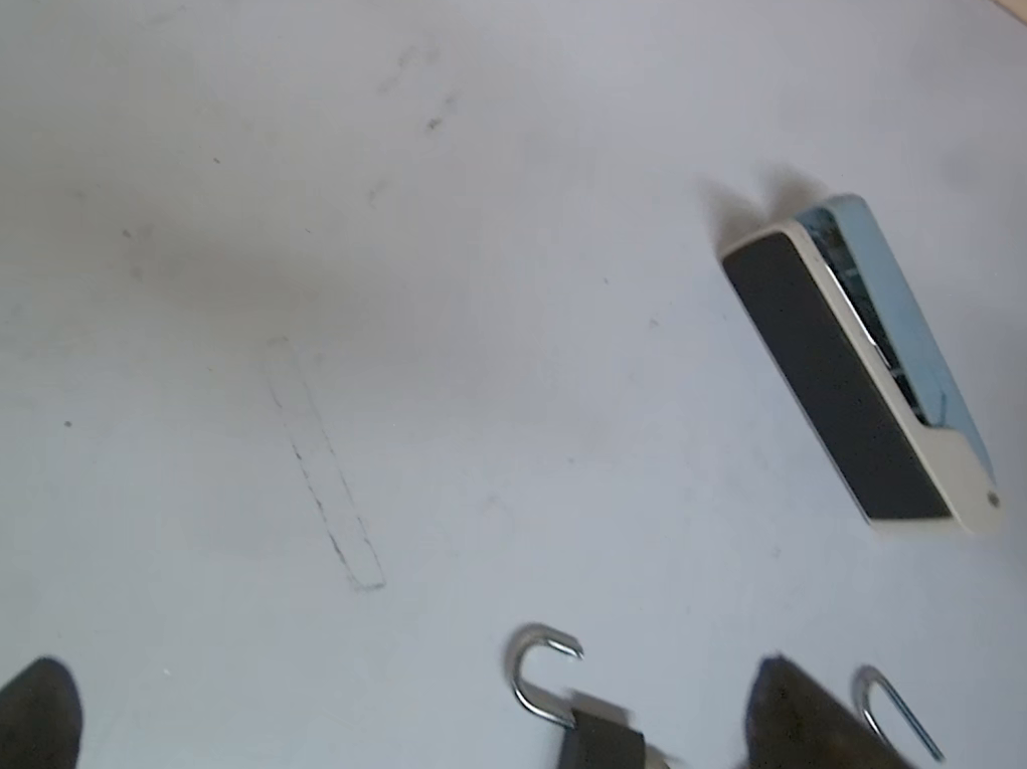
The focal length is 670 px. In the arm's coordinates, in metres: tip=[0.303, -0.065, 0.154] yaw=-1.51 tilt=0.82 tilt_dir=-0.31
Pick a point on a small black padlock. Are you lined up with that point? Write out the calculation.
Small black padlock: pixel (603, 754)
Going straight down, the gripper lands at: (252, 603)
Gap right in the image ~ 0.124 m
Gap up in the image ~ -0.051 m
Image right, in the arm's axes = (cos(yaw), sin(yaw)) = (cos(-1.51), sin(-1.51)) = (0.061, -0.998)
Image up, in the arm's axes = (-sin(yaw), cos(yaw)) = (0.998, 0.061)
Move = gap right * image right + gap up * image up = 0.124 * (0.061, -0.998) + (-0.051) * (0.998, 0.061) = (-0.043, -0.127) m
Goal = tip + move = (0.303, -0.065) + (-0.043, -0.127) = (0.260, -0.192) m
Length of the move = sqrt((-0.043)**2 + (-0.127)**2) = 0.134 m
Lined up (within 0.02 m)? 0.134 >= 0.02, so no
